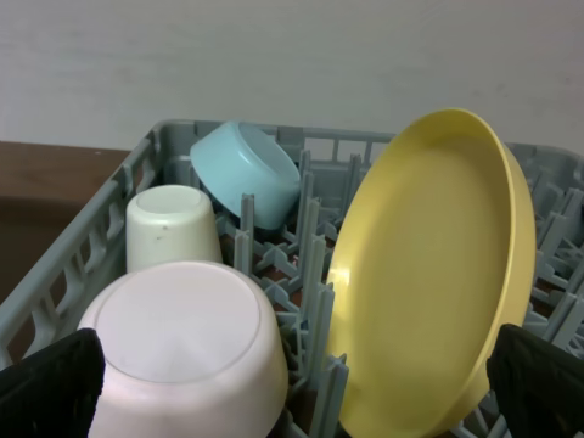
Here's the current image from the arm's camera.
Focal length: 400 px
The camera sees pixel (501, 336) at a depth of 9 cm.
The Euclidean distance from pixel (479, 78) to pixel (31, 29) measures 62 cm.
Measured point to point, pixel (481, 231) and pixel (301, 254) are 18 cm apart.
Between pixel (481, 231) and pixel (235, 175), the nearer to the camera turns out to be pixel (481, 231).
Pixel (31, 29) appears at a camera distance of 52 cm.
